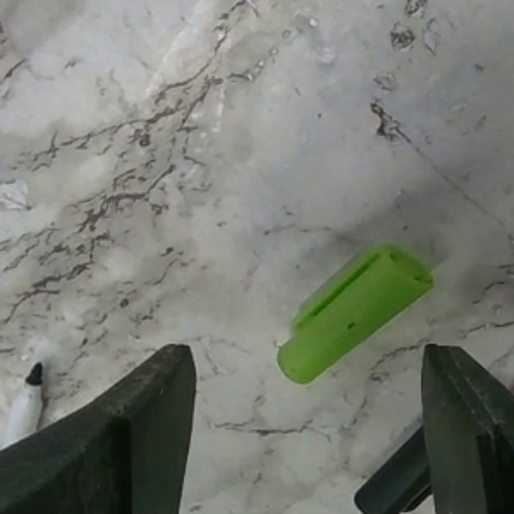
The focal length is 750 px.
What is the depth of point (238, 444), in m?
0.200
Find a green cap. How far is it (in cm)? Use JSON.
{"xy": [382, 281], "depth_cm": 15.8}
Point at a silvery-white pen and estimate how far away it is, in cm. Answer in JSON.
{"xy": [26, 406], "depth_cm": 20.7}
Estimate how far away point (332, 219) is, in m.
0.165
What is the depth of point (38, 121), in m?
0.175
